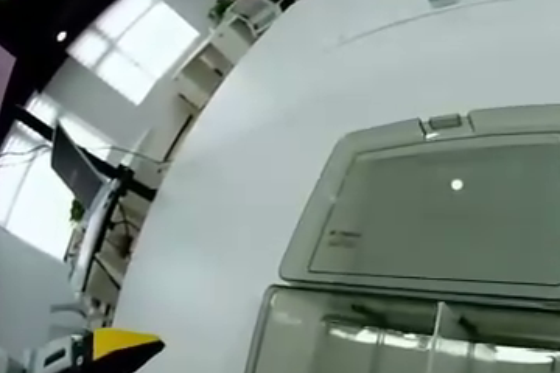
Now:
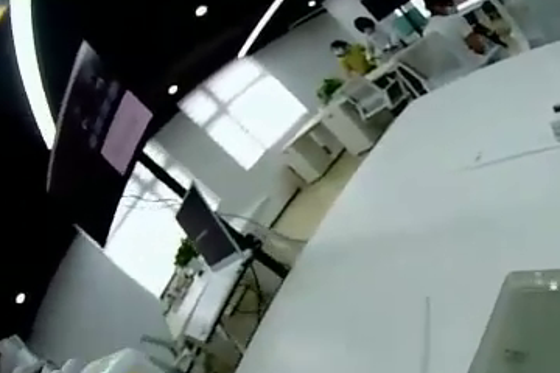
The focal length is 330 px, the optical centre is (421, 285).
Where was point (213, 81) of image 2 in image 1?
[103, 19]
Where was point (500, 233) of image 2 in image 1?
[351, 103]
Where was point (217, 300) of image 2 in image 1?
[90, 241]
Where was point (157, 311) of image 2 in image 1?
[64, 275]
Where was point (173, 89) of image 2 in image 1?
[62, 35]
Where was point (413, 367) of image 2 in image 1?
[247, 274]
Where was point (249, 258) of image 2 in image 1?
[118, 189]
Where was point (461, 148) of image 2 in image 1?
[329, 31]
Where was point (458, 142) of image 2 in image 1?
[327, 27]
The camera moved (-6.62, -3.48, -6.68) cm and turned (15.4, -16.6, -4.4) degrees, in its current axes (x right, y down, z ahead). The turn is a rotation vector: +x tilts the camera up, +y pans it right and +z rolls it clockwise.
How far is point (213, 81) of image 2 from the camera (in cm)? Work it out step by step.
In image 1: (103, 19)
Lens distortion: too large to triangulate
Depth ~ 380.8 cm
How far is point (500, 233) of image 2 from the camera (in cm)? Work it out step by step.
In image 1: (351, 103)
Lens distortion: too large to triangulate
Depth ~ 40.3 cm
